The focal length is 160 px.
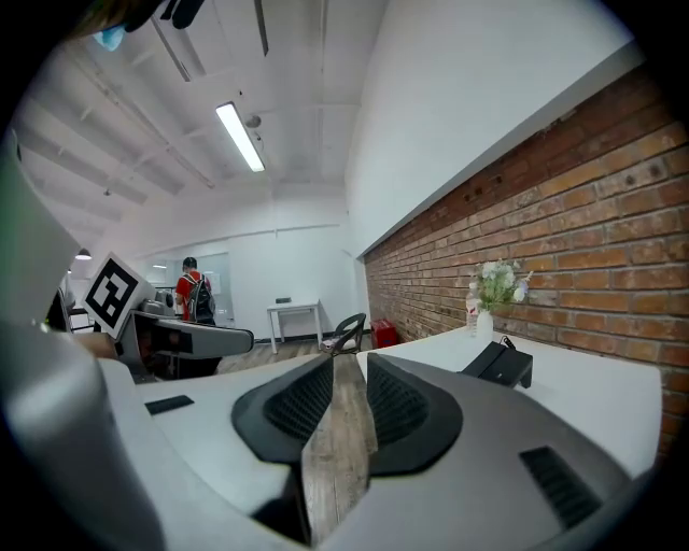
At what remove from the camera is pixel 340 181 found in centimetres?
321.4

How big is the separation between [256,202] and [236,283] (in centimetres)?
172.8

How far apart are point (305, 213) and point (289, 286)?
58.43 inches

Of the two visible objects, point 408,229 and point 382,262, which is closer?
point 408,229

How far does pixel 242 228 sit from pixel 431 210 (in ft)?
11.167

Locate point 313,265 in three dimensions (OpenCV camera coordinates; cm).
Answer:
(-61.1, -17.5, 304.8)

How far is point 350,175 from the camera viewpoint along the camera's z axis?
8.616 feet

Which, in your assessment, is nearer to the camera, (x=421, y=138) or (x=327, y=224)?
(x=421, y=138)

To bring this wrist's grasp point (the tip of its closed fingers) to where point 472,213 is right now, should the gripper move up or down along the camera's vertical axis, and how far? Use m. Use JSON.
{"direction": "up", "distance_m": 0.346}

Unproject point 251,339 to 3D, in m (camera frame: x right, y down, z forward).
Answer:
(-0.102, 0.070, 0.155)

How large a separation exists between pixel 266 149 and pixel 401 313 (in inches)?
124.38

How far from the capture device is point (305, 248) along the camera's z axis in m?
3.057

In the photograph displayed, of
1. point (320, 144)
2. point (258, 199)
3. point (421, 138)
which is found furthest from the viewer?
point (258, 199)

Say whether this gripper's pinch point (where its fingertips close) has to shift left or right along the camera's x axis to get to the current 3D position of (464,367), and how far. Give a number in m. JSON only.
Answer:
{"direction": "right", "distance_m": 0.365}

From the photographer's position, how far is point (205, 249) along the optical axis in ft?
9.491

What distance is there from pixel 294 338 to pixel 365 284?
170.4 centimetres

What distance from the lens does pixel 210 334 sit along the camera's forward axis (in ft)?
0.404

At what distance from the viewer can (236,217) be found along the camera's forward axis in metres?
2.970

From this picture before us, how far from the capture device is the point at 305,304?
275.7 centimetres

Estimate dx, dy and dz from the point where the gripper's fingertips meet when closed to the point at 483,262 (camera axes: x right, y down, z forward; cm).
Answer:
(63.5, -11.0, 50.5)

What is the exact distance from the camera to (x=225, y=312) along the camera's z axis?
2866 mm

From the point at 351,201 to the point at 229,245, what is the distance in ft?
8.549

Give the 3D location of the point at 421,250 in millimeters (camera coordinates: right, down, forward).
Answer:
(559, -180, 1137)

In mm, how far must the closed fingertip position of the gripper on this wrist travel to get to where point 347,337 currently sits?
1409

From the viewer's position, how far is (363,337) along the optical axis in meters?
2.805

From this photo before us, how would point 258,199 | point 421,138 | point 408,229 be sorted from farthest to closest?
1. point 258,199
2. point 408,229
3. point 421,138
